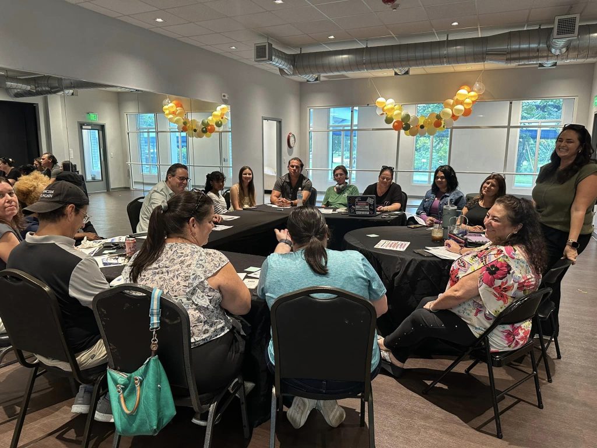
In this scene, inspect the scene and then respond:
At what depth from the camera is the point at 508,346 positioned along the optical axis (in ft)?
6.86

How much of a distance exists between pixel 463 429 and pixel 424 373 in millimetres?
547

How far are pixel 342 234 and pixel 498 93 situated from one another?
259 inches

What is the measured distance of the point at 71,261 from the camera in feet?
5.49

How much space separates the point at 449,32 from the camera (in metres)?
6.42

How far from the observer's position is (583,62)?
26.5 ft

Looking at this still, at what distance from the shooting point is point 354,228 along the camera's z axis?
4703 millimetres

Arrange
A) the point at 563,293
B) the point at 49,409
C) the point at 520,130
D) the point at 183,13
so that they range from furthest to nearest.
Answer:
the point at 520,130, the point at 183,13, the point at 563,293, the point at 49,409

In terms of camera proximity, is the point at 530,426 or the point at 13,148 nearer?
the point at 530,426

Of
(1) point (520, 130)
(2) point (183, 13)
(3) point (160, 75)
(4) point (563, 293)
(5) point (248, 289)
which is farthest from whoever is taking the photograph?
(1) point (520, 130)

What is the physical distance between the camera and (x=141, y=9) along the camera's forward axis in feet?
17.1

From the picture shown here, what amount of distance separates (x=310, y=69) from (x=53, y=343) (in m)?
6.62

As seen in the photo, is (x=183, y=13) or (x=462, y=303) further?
(x=183, y=13)

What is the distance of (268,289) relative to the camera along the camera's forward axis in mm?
1697

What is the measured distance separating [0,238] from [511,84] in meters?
9.78

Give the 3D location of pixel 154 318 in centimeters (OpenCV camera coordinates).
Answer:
(-52, 34, 143)

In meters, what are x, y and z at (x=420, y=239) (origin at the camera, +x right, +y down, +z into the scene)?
(1.00, 0.13, 3.24)

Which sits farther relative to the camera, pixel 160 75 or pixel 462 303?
pixel 160 75

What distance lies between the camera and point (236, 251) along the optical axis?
3.86 meters

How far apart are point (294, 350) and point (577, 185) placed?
2308 mm

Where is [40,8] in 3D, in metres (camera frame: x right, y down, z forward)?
(-2.99, -2.49, 4.59)

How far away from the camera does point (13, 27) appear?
4344 millimetres

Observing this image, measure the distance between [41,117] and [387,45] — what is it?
17.4 ft
